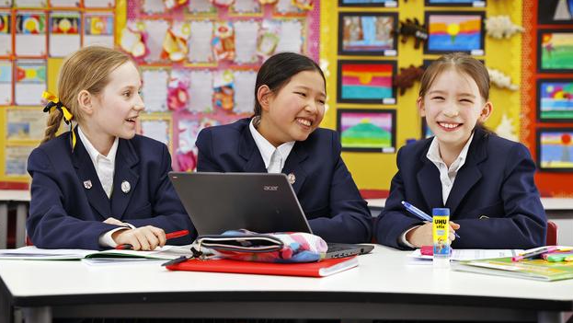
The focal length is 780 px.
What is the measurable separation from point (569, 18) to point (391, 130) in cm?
131

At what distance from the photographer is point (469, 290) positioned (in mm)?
1391

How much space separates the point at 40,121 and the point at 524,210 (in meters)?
3.73

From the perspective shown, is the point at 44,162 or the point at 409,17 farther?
the point at 409,17

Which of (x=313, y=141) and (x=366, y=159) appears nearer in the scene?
(x=313, y=141)

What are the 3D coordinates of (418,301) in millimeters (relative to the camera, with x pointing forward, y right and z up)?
(1357, 231, -243)

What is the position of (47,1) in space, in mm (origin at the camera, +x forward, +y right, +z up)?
(5049, -1548, 1036)

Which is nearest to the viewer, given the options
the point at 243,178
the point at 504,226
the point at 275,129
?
the point at 243,178

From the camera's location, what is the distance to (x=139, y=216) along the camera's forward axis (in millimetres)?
2255

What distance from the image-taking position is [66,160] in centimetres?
215

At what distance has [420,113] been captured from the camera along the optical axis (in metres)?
2.38

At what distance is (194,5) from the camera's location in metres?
5.02

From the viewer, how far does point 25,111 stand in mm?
5097

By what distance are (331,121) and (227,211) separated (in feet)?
10.5

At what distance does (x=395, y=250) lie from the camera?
2.03 meters

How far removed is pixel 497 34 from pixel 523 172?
289 cm

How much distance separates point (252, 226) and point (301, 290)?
0.46 meters

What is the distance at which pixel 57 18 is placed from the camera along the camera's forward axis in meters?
5.05

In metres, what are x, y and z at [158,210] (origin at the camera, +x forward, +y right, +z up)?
(2.29, -0.38, -0.14)

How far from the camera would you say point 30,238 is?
6.89 feet

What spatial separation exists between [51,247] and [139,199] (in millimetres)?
343

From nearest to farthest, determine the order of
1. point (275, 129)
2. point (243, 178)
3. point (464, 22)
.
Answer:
point (243, 178), point (275, 129), point (464, 22)

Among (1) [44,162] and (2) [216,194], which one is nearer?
(2) [216,194]
